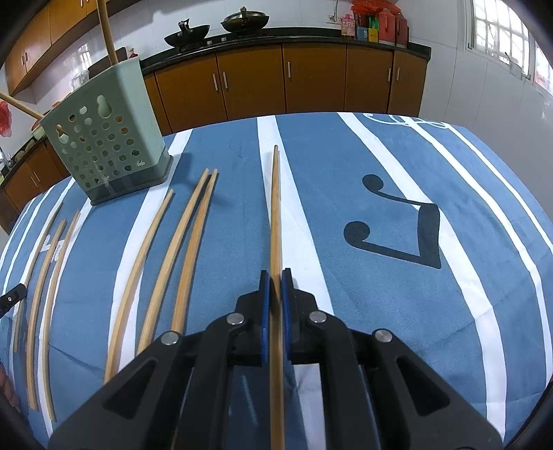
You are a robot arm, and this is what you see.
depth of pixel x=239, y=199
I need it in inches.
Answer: 7
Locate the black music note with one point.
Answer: x=428, y=235
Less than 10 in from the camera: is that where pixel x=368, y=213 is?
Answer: yes
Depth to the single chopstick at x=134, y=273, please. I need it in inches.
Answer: 5
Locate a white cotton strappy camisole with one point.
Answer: not visible
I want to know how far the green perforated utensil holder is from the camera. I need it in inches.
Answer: 6
